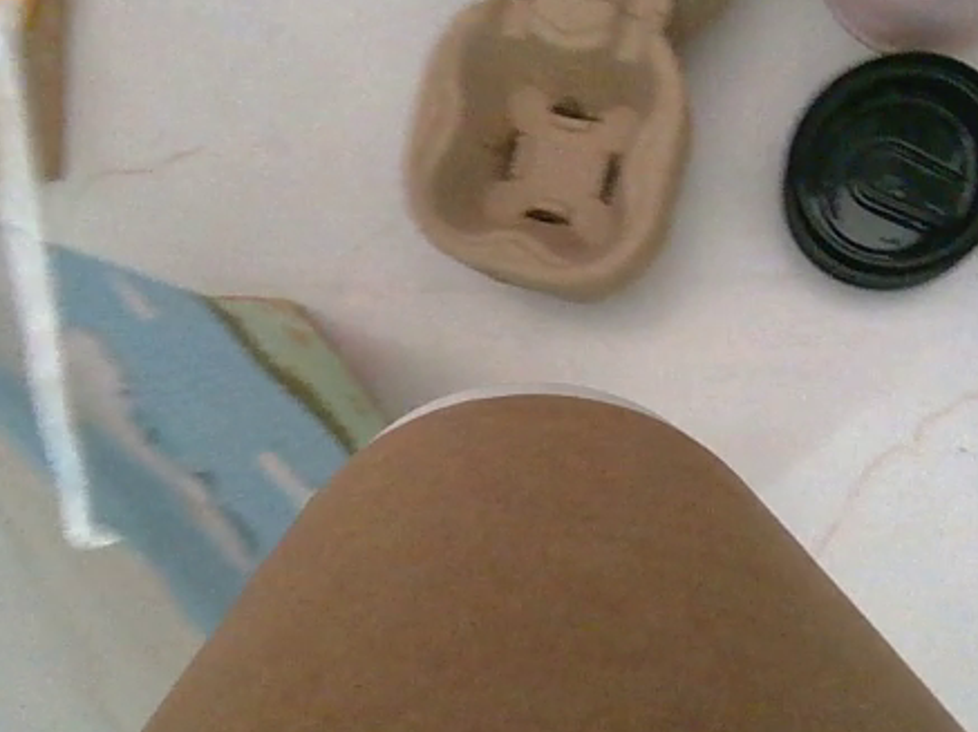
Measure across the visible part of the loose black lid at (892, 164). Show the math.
Physical size ≈ 8.8 cm
Edge pixels: (820, 92), (975, 247)
Apparent size = √((975 - 820)² + (247 - 92)²) = 219 px
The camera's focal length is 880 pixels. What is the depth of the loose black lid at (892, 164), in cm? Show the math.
Distance from the camera = focal length × physical size / apparent size = 880 × 8.8 / 219 = 35.4 cm
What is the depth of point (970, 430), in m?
0.388
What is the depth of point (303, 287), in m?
0.450
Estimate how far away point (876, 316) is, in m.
0.394
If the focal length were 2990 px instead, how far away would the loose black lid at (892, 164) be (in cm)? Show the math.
Distance from the camera = focal length × physical size / apparent size = 2990 × 8.8 / 219 = 120.1 cm
